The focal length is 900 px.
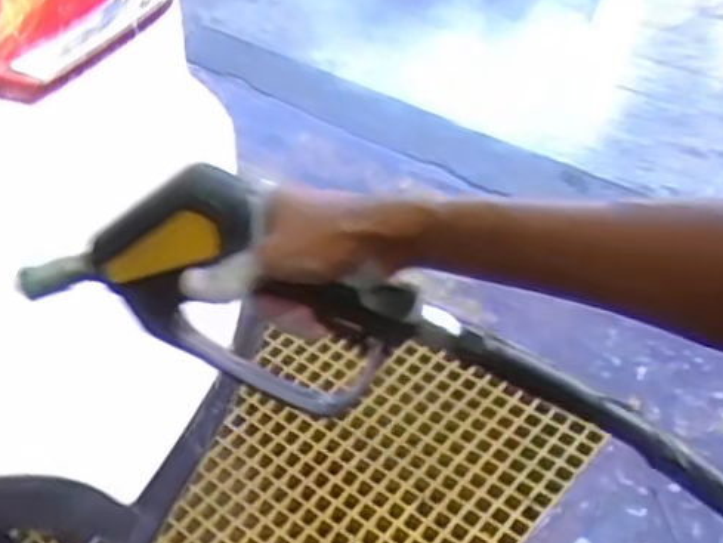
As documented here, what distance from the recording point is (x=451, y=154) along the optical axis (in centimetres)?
257.0

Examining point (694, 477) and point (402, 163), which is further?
point (402, 163)

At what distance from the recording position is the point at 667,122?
2.800 meters

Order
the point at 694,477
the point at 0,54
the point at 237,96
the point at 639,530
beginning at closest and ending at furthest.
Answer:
the point at 694,477 → the point at 0,54 → the point at 639,530 → the point at 237,96

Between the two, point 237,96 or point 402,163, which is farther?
point 237,96

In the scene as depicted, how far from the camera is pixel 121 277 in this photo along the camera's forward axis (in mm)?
533

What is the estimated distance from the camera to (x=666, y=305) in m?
0.484

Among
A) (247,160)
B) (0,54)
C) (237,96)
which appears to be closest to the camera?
(0,54)

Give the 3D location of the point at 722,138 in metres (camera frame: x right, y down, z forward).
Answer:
(1.027, -0.381, 2.652)

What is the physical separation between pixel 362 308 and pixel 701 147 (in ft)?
7.621

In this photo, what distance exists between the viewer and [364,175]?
258.9cm

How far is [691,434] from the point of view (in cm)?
178.5

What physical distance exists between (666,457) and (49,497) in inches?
27.02

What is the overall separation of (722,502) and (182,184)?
0.364m

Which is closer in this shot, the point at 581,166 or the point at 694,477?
the point at 694,477

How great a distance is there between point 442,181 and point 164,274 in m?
2.116

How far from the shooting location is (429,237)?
1.620 feet

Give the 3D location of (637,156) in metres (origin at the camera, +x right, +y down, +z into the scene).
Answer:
(0.786, -0.330, 2.630)

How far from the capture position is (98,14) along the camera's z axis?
0.877 meters

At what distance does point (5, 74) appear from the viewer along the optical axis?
0.791 m

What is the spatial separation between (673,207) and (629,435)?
0.158 meters

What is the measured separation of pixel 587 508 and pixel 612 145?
1.376 m

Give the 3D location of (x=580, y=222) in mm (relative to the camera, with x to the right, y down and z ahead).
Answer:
(114, -26, 479)
